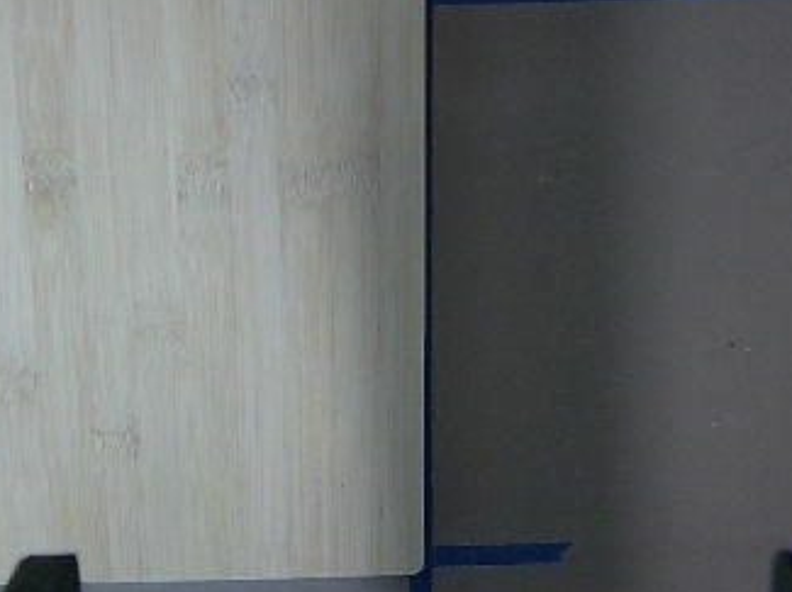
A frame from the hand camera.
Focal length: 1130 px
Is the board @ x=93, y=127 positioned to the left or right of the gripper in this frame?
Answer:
left
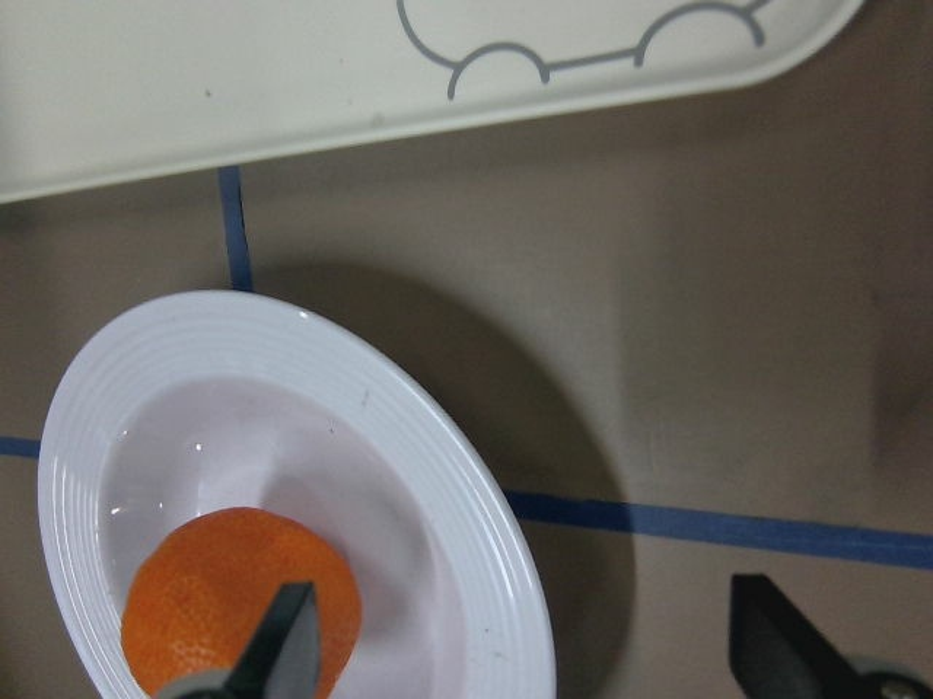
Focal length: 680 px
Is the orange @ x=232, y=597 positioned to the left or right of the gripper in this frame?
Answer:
left
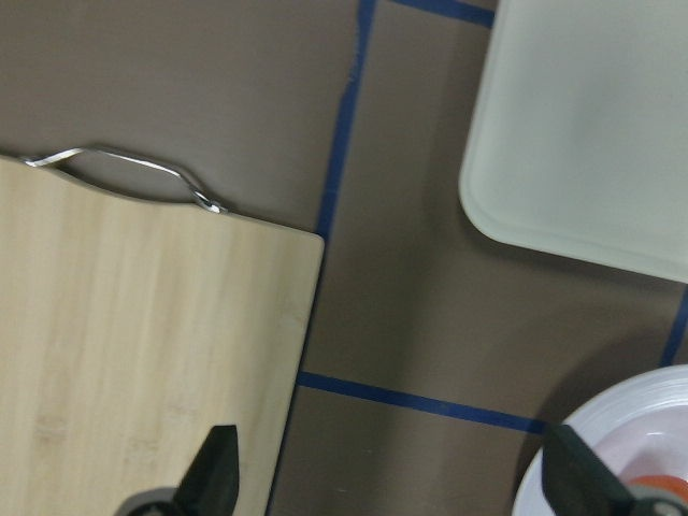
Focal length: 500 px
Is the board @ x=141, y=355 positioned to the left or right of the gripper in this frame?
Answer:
left
